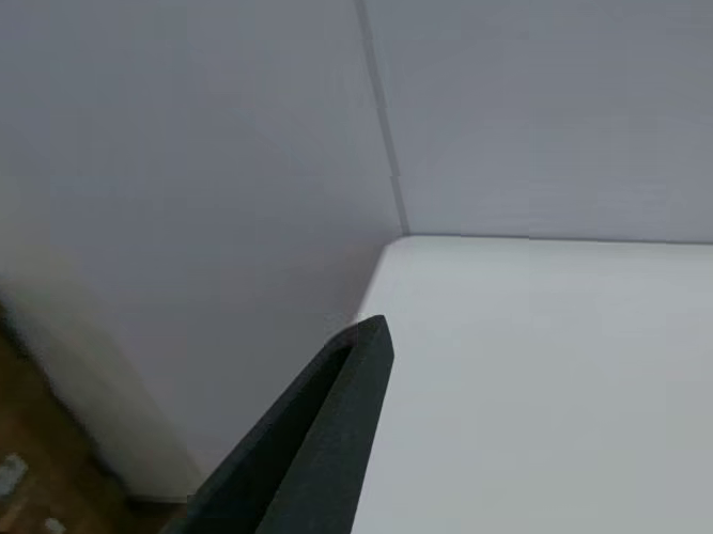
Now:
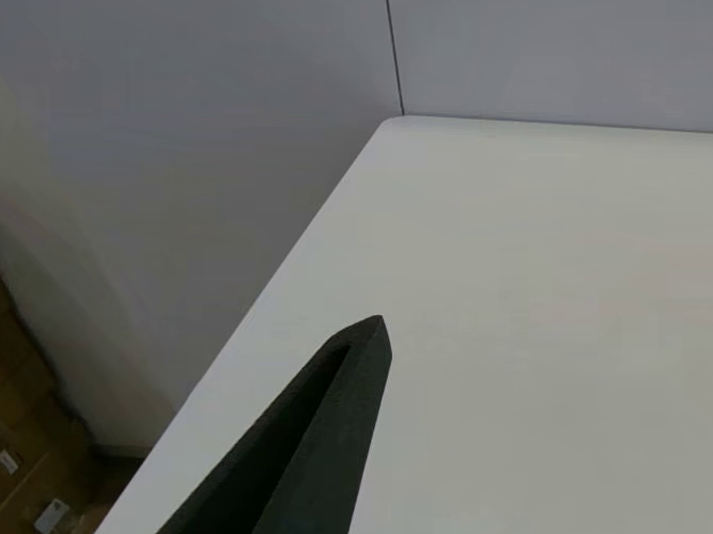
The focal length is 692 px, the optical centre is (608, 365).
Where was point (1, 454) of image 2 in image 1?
[48, 521]
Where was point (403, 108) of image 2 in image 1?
[406, 228]
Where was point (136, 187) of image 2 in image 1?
[159, 293]
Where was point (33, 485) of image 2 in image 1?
out of view
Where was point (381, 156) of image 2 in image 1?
[387, 293]
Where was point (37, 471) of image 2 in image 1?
[81, 531]
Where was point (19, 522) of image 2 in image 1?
out of view
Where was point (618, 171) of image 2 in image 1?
[605, 299]
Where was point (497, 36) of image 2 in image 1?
[489, 171]
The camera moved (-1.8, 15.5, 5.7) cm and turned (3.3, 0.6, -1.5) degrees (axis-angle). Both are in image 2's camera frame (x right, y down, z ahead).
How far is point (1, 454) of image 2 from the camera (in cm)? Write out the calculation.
In image 1: (48, 521)
Lens distortion: too large to triangulate
Depth ~ 98.7 cm
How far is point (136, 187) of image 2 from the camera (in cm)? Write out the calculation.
In image 1: (159, 293)
Lens distortion: small
Without the rotation = (159, 293) rotated by (-3.3, -0.6, 1.5) degrees = (152, 321)
Parallax in y = 321 - 187 = 134 px
Pixels from centre = 321 - 365 = -44 px
Depth = (focal length * move down - pixels from centre * move ahead) / parallax = (692 * 15.5 - (-44) * 5.7) / 134 = (10726 - (-250.8)) / 134 = 10976.8 / 134 = 81.9 cm
